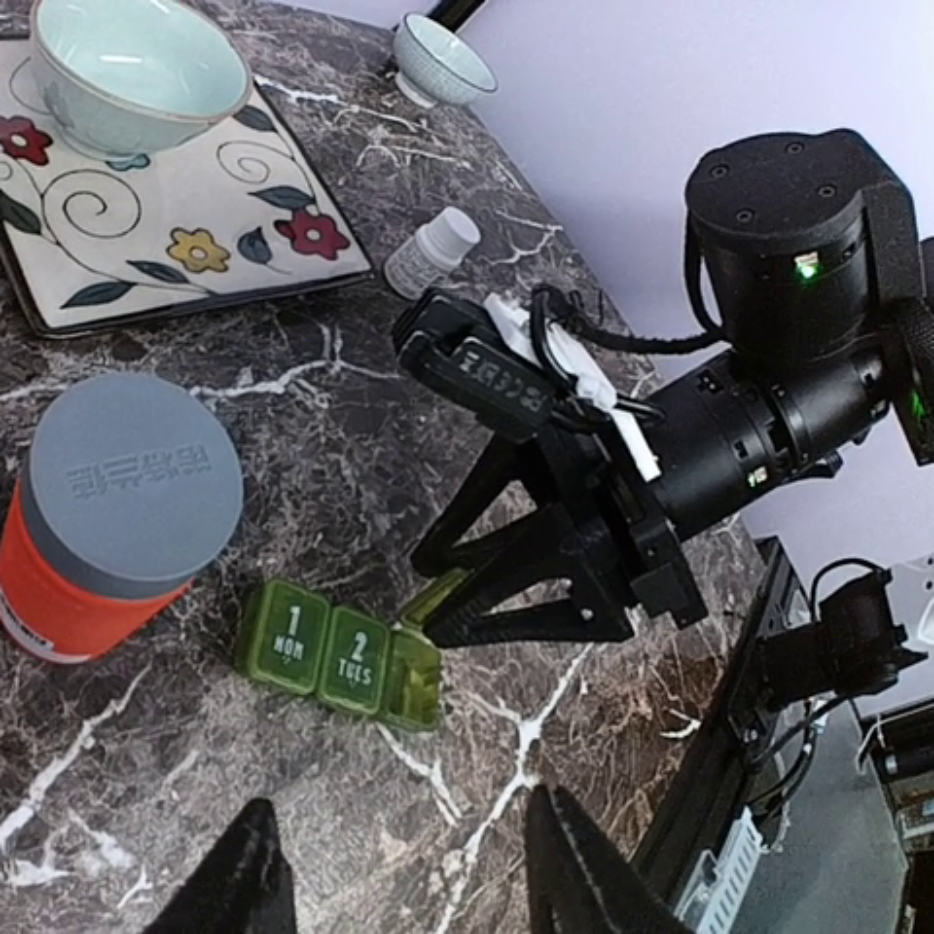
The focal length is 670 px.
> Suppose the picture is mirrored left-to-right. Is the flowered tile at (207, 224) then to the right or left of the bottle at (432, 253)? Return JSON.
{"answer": "right"}
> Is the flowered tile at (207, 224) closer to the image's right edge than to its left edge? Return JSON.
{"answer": "no"}
